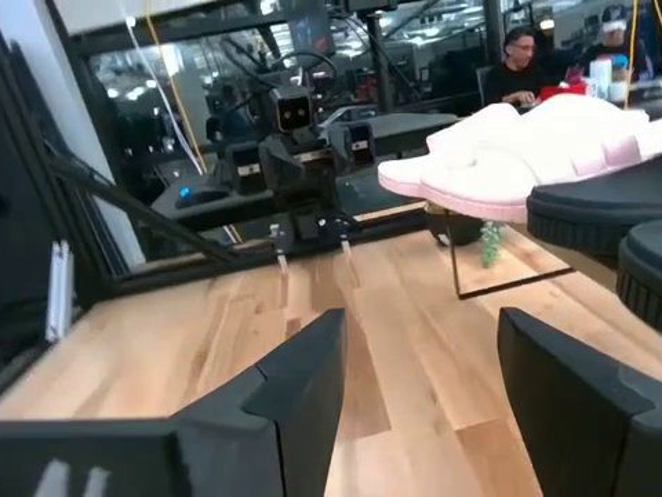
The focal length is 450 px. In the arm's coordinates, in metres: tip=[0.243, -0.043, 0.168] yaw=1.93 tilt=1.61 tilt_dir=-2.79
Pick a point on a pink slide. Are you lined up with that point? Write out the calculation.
Pink slide: at (505, 152)
Going straight down, the gripper lands: below the picture
Error right in the picture ≈ 0.066 m
Error up in the picture ≈ 0.190 m
Picture right, in the arm's axes = (cos(yaw), sin(yaw)) = (cos(1.93), sin(1.93)) = (-0.352, 0.936)
Picture up, in the arm's axes = (-sin(yaw), cos(yaw)) = (-0.936, -0.352)
Move = error right × picture right + error up × picture up = 0.066 × (-0.352, 0.936) + 0.190 × (-0.936, -0.352) = (-0.201, -0.005) m
New position = tip + move = (0.243, -0.043) + (-0.201, -0.005) = (0.042, -0.048) m
Distance to move = √((-0.201)² + (-0.005)²) = 0.201 m
Lined up (within 0.02 m)? 0.201 ≥ 0.02, so no
